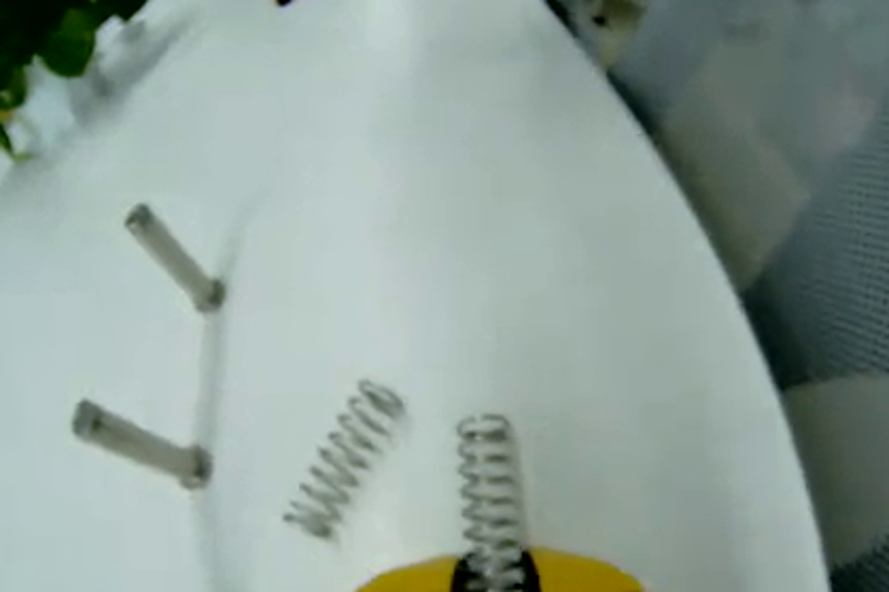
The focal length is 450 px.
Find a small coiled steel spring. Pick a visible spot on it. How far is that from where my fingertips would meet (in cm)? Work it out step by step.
Where the fingertips would meet: pixel (497, 559), depth ~ 11.6 cm
Small coiled steel spring: pixel (486, 448), depth ~ 13.5 cm
Forward = object depth - fingertip depth = 13.5 - 11.6 = 1.9 cm
Right of the fingertips ~ -0.3 cm
Down from the fingertips ~ -2.8 cm
Straight-line distance = sqrt(forward**2 + right**2 + down**2) = sqrt(1.9**2 + (-0.3)**2 + (-2.8)**2) = 3.4 cm
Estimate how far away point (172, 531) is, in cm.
12.8
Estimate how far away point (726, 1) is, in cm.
15.3
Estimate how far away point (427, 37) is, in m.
0.266
